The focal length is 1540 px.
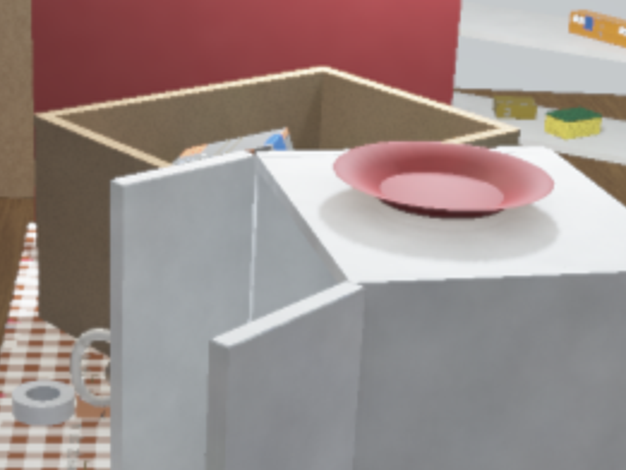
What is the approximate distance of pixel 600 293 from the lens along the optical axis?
951mm

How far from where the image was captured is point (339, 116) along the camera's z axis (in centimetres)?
180.6

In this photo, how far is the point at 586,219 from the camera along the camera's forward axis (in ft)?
3.416

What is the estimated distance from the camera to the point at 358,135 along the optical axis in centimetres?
178.8

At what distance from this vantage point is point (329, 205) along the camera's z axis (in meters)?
1.038

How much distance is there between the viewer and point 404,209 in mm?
1027

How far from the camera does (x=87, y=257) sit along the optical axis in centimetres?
154.8

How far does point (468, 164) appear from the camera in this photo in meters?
1.110

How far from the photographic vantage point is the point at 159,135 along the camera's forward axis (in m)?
1.667
